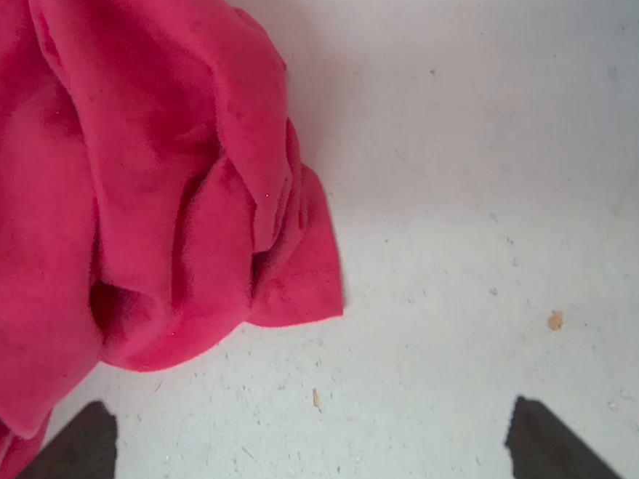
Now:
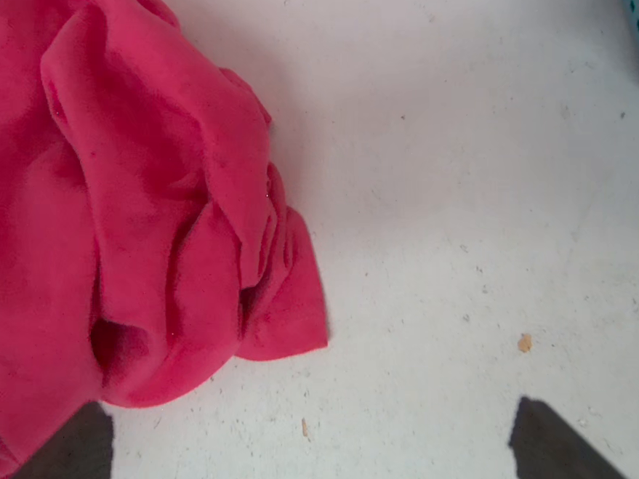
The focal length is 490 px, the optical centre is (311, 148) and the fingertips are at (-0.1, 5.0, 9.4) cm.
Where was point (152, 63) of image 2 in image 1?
out of view
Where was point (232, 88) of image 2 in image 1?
[246, 30]
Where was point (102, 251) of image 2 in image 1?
[101, 208]
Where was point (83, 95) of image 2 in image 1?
[78, 31]
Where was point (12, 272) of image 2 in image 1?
[2, 231]
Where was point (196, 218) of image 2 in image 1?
[206, 175]
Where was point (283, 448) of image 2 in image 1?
[293, 417]
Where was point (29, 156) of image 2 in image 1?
[17, 99]
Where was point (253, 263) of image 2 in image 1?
[267, 226]
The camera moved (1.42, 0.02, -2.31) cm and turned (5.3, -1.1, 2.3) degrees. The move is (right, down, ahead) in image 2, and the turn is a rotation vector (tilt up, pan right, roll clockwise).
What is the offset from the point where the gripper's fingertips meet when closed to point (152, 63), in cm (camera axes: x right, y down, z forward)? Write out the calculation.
In image 1: out of view, so can't triangulate
Depth by eye: about 24.1 cm
Right of the camera: about -7.8 cm
Down from the camera: about -3.9 cm
Offset = (right, down, depth) - fingertips = (-7.8, -3.9, 24.1) - (-0.1, 5.0, 9.4) = (-7.7, -8.9, 14.7) cm
Between the fingers? no
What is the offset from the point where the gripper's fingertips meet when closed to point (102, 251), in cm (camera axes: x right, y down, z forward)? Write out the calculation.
In image 1: (101, 208)
Lens distortion: small, but non-square pixels can throw off triangulation
Depth by eye: about 21.6 cm
Right of the camera: about -9.2 cm
Down from the camera: about 4.2 cm
Offset = (right, down, depth) - fingertips = (-9.2, 4.2, 21.6) - (-0.1, 5.0, 9.4) = (-9.1, -0.8, 12.2) cm
Between the fingers? no
